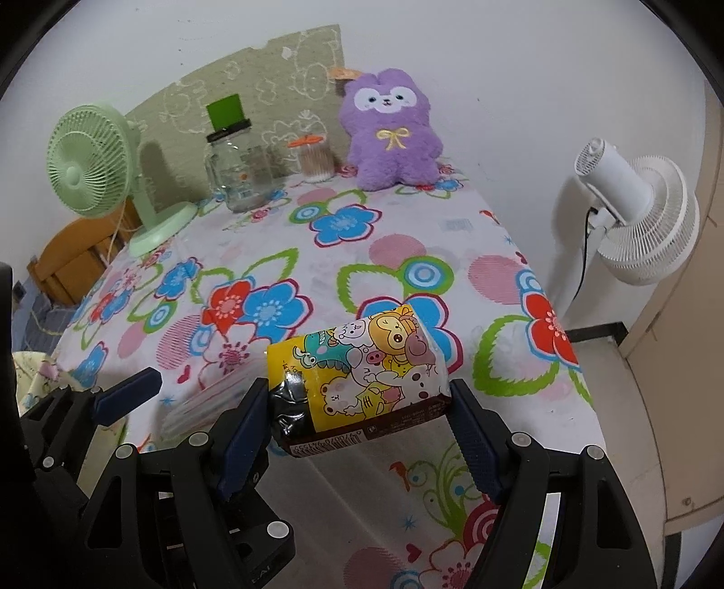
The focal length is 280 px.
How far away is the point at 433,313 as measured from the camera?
0.200 meters

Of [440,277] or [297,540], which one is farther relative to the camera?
[440,277]

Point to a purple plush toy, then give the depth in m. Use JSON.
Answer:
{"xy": [392, 136], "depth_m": 0.320}

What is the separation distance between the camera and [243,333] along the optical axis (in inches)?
8.48

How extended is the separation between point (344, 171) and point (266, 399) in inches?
17.37

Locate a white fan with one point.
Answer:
(643, 218)

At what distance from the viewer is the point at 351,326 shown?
121 mm

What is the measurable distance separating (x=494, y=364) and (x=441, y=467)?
75mm

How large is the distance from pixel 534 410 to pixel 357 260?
7.59 inches

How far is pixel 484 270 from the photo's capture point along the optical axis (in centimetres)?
22.3

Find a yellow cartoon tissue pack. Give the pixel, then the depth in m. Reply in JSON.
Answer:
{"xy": [362, 381], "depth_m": 0.106}

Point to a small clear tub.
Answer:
(315, 161)

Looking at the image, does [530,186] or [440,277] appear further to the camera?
[530,186]

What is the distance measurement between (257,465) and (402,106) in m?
0.422

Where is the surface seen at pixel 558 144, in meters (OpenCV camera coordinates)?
(0.412, -0.344, 0.391)

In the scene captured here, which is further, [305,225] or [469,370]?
[305,225]

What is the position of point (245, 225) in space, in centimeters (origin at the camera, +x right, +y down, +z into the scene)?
(-16.1, -12.0, 35.7)

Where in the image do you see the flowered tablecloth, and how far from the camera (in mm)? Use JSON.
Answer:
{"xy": [407, 254], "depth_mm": 252}

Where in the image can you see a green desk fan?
(95, 168)

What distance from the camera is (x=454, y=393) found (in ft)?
0.335

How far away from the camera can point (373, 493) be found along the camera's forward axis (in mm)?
123

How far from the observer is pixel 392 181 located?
0.357 meters

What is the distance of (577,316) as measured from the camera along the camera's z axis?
2.578 ft
